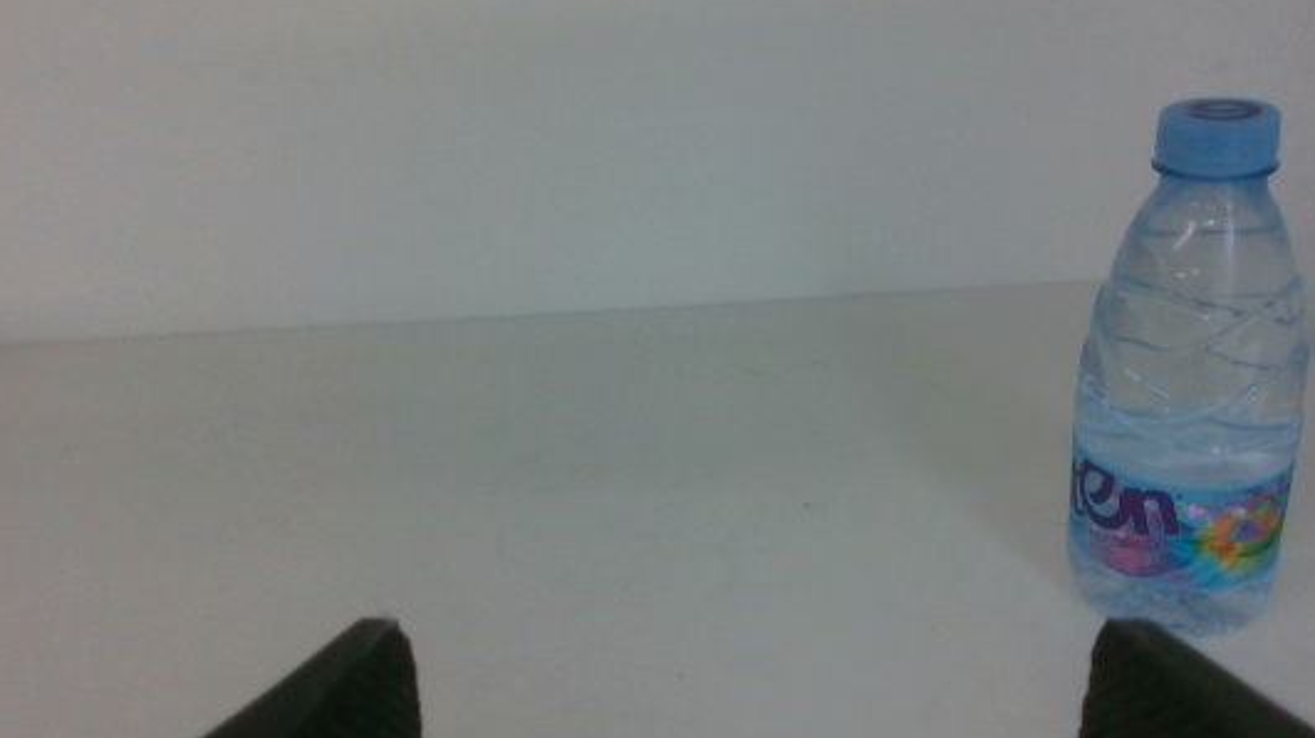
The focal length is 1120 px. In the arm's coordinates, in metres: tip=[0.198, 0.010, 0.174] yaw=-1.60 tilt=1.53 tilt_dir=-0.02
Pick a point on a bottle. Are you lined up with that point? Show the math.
Bottle: at (1197, 355)
Spot straight below the gripper: below the image
Error right in the image ≈ 0.128 m
Error up in the image ≈ 0.200 m
Image right, in the arm's axes = (cos(yaw), sin(yaw)) = (cos(-1.60), sin(-1.60)) = (-0.029, -1.000)
Image up, in the arm's axes = (-sin(yaw), cos(yaw)) = (1.000, -0.029)
Move = error right × image right + error up × image up = 0.128 × (-0.029, -1.000) + 0.200 × (1.000, -0.029) = (0.196, -0.134) m
Target = tip + move = (0.198, 0.010) + (0.196, -0.134) = (0.394, -0.124) m
Distance to move = √(0.196² + (-0.134)²) = 0.237 m
Lined up (within 0.02 m)? 0.237 ≥ 0.02, so no
